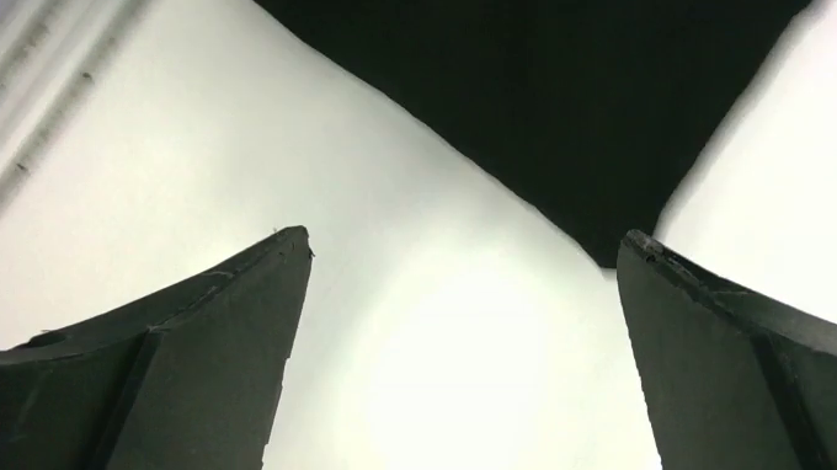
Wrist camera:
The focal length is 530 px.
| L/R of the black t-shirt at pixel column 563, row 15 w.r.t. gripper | Right. |
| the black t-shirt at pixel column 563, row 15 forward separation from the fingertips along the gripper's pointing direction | 0.182 metres. |
